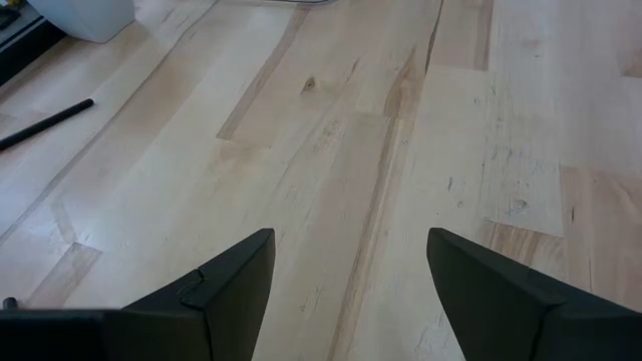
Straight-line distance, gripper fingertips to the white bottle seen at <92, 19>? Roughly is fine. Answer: 34 centimetres
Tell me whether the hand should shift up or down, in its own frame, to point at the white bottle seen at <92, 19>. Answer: up
